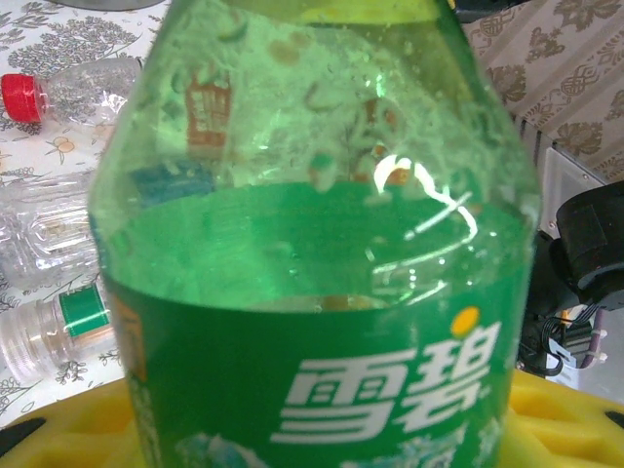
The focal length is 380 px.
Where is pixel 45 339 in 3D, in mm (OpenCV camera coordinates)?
(-137, 53, 191)

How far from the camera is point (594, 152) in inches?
22.44

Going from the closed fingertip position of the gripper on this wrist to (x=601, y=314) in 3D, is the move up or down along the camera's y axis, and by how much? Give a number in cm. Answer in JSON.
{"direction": "down", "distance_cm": 5.3}

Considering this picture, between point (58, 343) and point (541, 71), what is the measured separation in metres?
0.622

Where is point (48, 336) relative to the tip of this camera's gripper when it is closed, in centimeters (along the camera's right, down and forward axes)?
(-13.8, 1.8, 9.8)

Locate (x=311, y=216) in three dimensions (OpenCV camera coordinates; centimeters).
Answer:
(-0.1, -0.2, 5.3)

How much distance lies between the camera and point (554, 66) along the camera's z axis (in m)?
0.511

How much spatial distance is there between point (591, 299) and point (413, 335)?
0.335 m

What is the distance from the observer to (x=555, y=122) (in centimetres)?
56.2

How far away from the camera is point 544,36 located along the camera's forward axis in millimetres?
491

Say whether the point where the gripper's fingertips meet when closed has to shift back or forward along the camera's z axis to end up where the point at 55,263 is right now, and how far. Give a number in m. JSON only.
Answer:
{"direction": "forward", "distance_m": 0.118}

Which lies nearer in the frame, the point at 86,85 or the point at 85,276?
the point at 85,276

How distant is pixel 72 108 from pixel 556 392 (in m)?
0.357

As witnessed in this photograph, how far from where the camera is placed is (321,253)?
51mm

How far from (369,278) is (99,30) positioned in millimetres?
417

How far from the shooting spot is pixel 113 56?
34.4 centimetres

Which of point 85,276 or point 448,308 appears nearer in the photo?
point 448,308

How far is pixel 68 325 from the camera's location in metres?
0.195

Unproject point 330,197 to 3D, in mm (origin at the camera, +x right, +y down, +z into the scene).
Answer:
(2, -5, 54)

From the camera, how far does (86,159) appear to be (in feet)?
0.948

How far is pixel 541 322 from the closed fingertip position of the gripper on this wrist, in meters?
0.364

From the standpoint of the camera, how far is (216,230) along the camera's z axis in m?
0.053

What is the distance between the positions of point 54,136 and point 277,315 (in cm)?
32.2

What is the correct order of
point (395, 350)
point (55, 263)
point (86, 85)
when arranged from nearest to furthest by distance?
point (395, 350) → point (55, 263) → point (86, 85)

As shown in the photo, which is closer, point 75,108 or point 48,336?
point 48,336

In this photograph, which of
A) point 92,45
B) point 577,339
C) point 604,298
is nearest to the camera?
point 604,298

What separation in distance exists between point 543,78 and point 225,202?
2.024 feet
